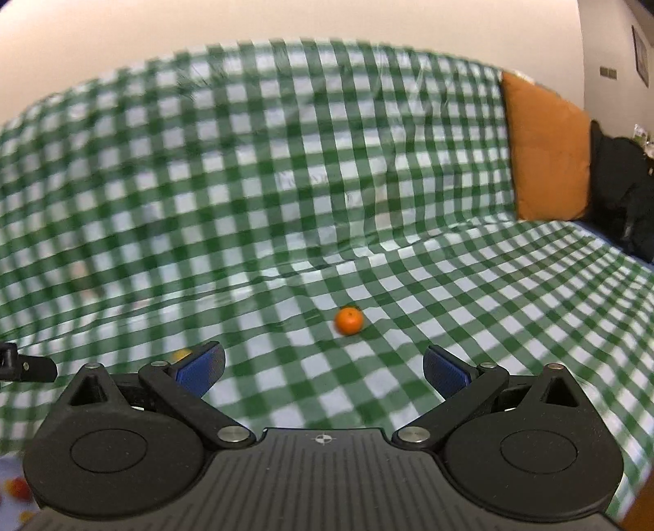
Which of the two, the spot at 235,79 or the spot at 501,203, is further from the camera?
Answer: the spot at 501,203
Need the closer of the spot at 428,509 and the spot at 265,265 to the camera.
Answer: the spot at 428,509
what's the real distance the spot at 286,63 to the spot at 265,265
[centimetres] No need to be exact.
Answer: 38 centimeters
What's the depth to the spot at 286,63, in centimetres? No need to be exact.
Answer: 46 centimeters
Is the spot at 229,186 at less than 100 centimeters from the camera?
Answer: yes
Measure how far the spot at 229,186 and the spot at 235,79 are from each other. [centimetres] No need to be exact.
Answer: 19 centimeters
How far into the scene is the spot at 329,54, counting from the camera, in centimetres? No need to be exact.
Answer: 48 centimeters
